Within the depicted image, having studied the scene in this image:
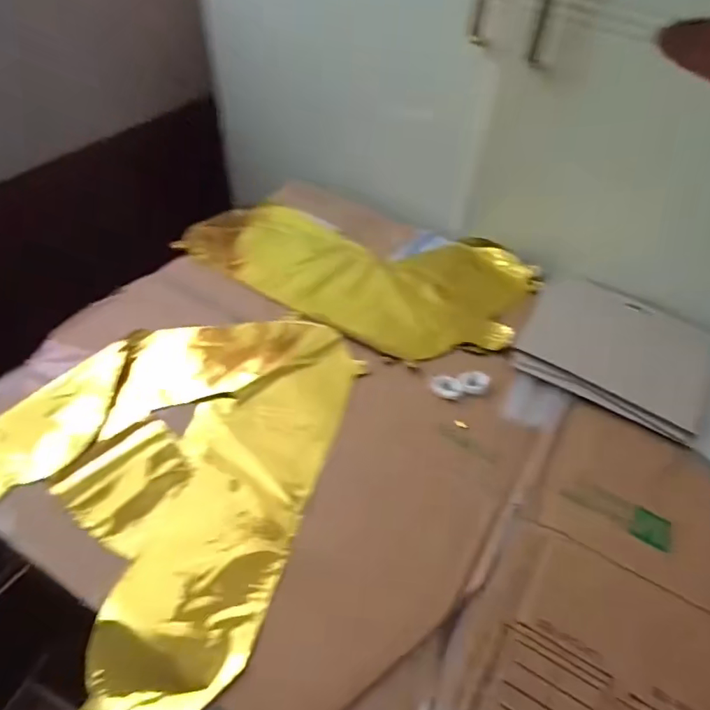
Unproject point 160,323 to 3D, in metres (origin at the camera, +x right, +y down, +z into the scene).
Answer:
(-0.212, -0.033, 0.581)

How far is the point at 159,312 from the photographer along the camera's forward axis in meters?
0.589

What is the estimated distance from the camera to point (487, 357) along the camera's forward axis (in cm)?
55.2

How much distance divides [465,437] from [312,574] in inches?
7.53

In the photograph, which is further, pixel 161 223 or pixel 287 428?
pixel 161 223

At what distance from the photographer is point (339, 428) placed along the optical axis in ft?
1.613

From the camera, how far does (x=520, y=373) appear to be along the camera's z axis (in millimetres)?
540

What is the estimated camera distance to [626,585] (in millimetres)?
398

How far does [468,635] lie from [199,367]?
35.5 cm

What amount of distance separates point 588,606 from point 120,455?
40.5cm

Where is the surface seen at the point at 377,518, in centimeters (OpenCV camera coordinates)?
(1.9, 14.0, 43.7)

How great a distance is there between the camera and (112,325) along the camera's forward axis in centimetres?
57.1

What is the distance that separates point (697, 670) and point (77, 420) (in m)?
0.531

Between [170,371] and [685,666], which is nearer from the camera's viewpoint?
[685,666]

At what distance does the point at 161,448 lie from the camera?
0.461m

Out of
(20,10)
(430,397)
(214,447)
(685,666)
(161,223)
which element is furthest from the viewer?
(20,10)

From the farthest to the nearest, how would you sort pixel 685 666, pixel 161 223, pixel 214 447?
pixel 161 223 > pixel 214 447 > pixel 685 666

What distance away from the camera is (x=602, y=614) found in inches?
15.02

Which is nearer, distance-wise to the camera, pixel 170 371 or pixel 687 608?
pixel 687 608

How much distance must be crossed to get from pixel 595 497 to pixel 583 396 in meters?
0.116

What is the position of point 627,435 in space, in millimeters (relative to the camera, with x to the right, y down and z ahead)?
(270, 80, 501)

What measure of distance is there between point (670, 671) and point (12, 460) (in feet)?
1.753

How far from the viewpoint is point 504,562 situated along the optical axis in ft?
1.343
